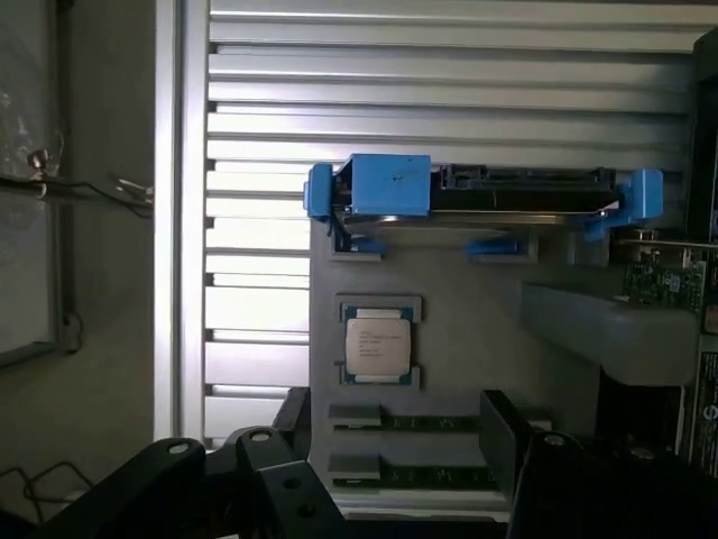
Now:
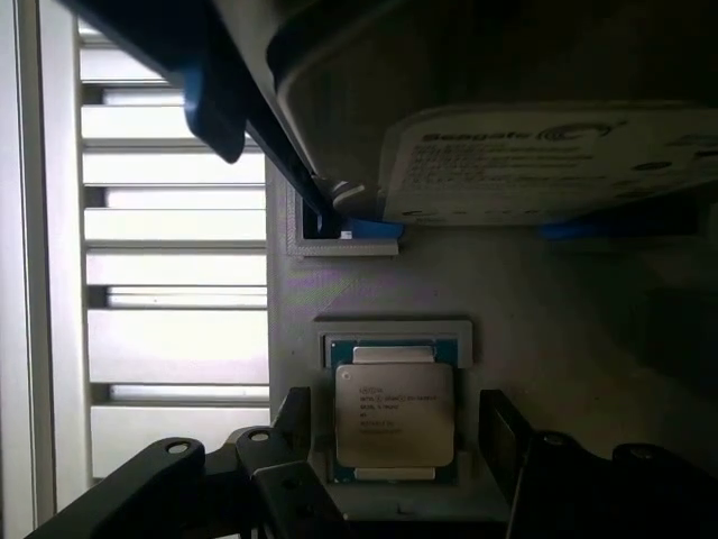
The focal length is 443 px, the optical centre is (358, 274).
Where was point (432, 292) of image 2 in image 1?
[401, 281]
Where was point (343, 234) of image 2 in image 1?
[353, 248]
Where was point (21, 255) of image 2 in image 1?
[170, 254]
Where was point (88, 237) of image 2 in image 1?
[207, 245]
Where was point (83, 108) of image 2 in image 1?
[208, 172]
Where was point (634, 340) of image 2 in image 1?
[513, 311]
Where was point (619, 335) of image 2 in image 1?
[505, 308]
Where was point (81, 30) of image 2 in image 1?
[209, 129]
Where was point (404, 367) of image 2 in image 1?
[384, 321]
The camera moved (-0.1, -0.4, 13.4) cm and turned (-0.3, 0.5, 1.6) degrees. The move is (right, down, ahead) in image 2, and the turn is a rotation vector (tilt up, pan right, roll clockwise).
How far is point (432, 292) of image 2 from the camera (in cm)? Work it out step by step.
In image 1: (401, 281)
Lens distortion: small
Without the rotation = (401, 281) rotated by (0.3, -0.5, -1.6) degrees = (397, 278)
Parallax in x = 397 - 432 = -35 px
Pixels from centre = 397 - 358 = 39 px
Depth = (focal length * move right - pixels from centre * move ahead) / parallax = (443 * (-0.1) - 39 * 13.4) / (-35) = (-44.3 - 522.6) / (-35) = -566.9 / (-35) = 16.2 cm
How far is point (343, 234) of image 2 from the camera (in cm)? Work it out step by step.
In image 1: (353, 248)
Lens distortion: small
Without the rotation = (353, 248) rotated by (0.3, -0.5, -1.6) degrees = (348, 246)
Parallax in y = 246 - 234 = 12 px
Pixels from centre = 246 - 274 = -28 px
Depth = (focal length * move down - pixels from centre * move ahead) / parallax = (443 * (-0.4) - (-28) * 13.4) / 12 = (-177.2 - (-375.2)) / 12 = 198 / 12 = 16.5 cm
